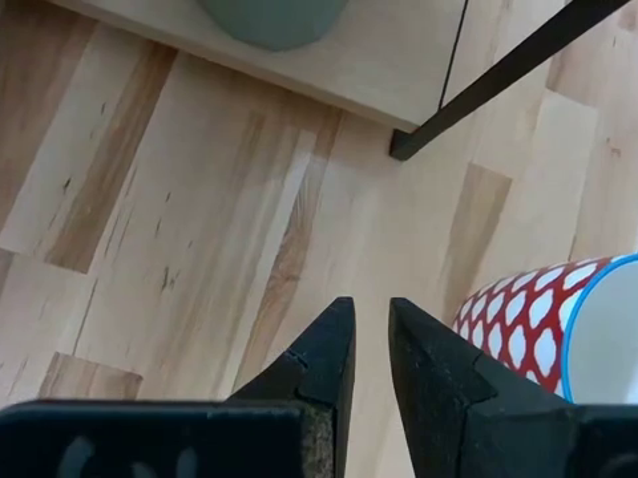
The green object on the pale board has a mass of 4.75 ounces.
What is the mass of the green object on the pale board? 4.75 ounces
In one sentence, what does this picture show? It shows a close view of a wooden surface with dark gripper jaws, a spotted cup-like item with a blue rim, and a pale board holding a green object.
Which is the more faraway one, pixel (328, 237) or the red-and-white patterned mug at (521, 331)? Answer in a sentence. It's pixel (328, 237).
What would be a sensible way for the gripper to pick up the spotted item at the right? Gently grip its rim or wall
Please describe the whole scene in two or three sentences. Dark gripper jaws reach in from the bottom edge over a light wooden surface with a striped, plank-like grain. At the right is a red item with white oval spots and a blue rim, looking like a cup. At the top, part of a greyish-green rounded object rests on a pale wooden board, next to a black bar.
